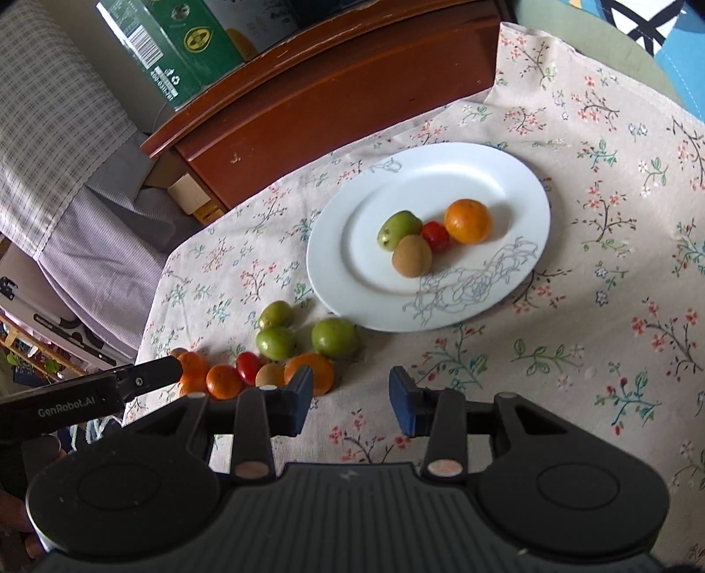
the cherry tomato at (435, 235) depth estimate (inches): 9
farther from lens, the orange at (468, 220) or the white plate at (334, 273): white plate
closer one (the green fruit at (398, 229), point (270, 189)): green fruit at (398, 229)
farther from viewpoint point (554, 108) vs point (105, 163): point (105, 163)
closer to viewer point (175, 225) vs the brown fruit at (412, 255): brown fruit at (412, 255)
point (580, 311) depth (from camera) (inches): 6
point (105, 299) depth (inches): 22
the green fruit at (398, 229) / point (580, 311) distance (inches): 6
